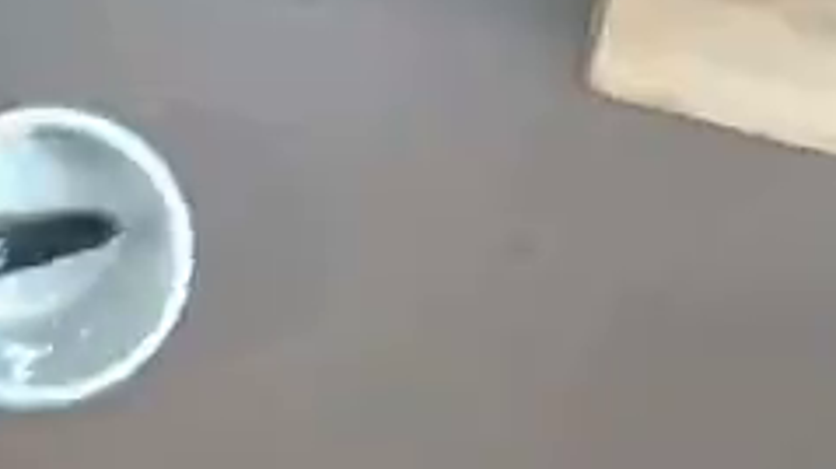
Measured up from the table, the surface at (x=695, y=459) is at 0 millimeters.
